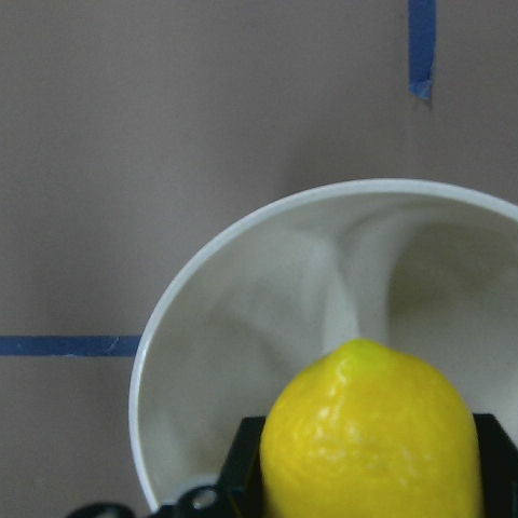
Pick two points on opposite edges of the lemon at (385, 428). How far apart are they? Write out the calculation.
Real size: about 5.8 cm
Opposite edges: (264, 428), (474, 428)
Size in the image = 474 - 264 = 210 px
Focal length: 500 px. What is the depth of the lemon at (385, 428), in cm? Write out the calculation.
Distance from the camera = focal length * real size / size in the image = 500 * 5.8 / 210 = 13.8 cm
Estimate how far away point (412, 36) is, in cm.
18.2
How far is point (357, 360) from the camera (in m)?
0.142
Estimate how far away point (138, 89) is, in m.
0.199
